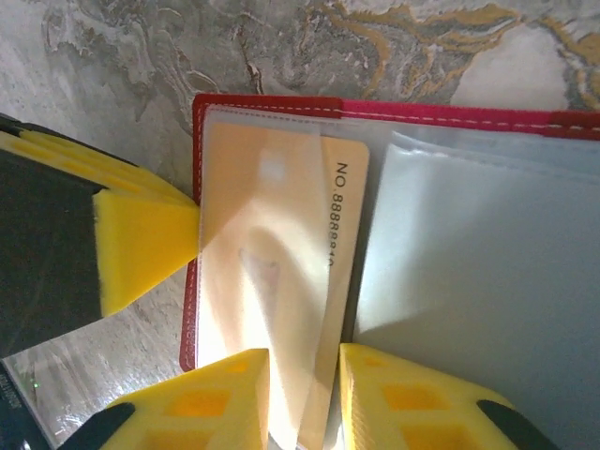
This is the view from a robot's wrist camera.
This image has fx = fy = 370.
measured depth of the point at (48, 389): 0.267 m
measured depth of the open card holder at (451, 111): 0.078 m
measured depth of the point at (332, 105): 0.092 m
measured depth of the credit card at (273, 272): 0.103 m
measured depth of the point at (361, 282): 0.092 m
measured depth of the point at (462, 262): 0.080 m
